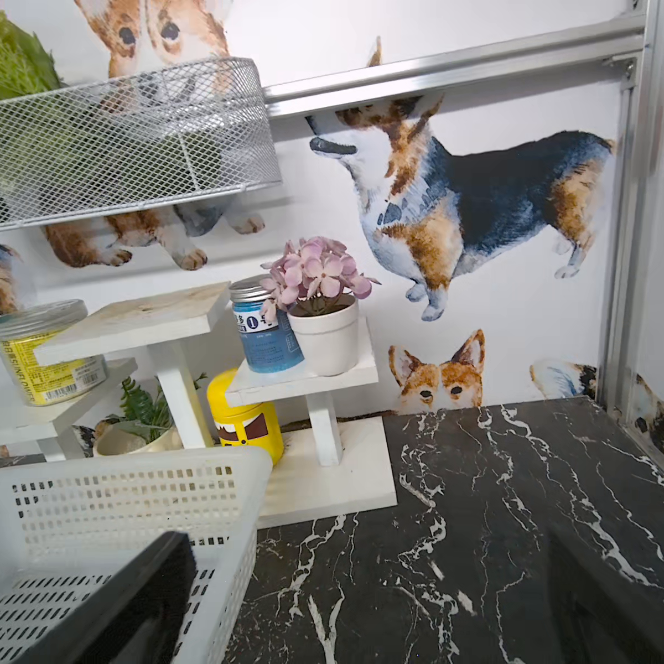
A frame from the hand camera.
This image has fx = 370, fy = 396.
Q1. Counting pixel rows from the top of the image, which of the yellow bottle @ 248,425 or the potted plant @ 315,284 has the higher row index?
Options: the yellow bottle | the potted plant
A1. the yellow bottle

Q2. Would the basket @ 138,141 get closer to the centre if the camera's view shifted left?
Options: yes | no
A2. yes

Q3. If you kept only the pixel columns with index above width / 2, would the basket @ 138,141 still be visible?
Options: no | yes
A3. no

